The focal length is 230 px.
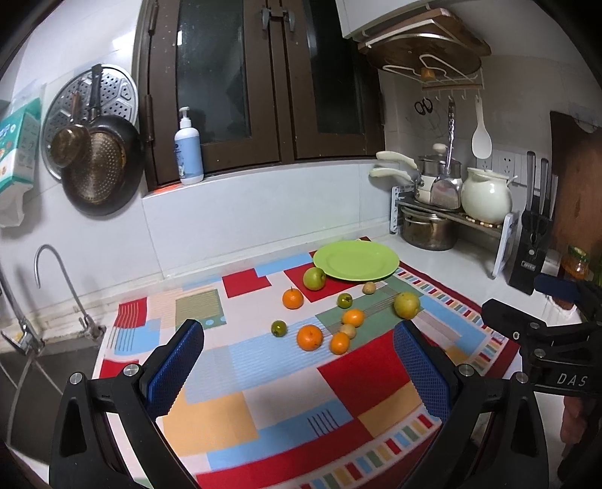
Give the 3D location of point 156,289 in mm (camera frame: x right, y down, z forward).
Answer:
(-353, 85, 495)

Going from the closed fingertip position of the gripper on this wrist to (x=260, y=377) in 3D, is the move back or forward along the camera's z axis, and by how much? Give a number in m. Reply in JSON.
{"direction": "forward", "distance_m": 0.169}

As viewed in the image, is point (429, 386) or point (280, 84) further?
point (280, 84)

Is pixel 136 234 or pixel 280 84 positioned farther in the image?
pixel 280 84

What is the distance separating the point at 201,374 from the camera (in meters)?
0.301

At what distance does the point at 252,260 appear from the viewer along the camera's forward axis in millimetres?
583

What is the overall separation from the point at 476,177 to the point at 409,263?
0.296 meters

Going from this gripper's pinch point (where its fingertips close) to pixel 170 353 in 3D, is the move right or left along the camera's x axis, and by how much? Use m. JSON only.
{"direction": "left", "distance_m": 0.051}

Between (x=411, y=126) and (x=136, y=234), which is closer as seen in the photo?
(x=136, y=234)

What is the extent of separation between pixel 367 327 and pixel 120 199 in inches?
22.15

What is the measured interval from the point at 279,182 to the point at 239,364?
1.395 feet

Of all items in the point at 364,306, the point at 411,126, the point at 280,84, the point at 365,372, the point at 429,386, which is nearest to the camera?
the point at 429,386

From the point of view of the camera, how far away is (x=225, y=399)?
0.263 meters

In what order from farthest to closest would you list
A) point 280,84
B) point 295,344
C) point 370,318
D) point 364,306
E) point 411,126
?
1. point 411,126
2. point 280,84
3. point 364,306
4. point 370,318
5. point 295,344

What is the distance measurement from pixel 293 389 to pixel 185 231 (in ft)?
1.369

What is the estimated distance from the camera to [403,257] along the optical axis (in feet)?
1.972

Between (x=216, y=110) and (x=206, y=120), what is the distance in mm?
37

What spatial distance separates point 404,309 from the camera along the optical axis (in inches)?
14.34

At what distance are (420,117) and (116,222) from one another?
934mm

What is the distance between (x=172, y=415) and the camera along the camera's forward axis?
0.227 metres

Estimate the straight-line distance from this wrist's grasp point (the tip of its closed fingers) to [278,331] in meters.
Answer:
0.255

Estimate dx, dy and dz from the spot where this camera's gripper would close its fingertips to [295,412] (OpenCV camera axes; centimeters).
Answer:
(-0.3, 16.4, 11.4)

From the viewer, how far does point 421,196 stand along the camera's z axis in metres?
0.610

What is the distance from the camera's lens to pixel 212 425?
22.1cm

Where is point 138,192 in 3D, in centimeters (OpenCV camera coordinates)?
(-35.9, -14.2, 41.4)

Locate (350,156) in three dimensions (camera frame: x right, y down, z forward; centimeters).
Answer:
(17.0, -32.1, 68.9)

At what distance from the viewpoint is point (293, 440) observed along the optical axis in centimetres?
20.7
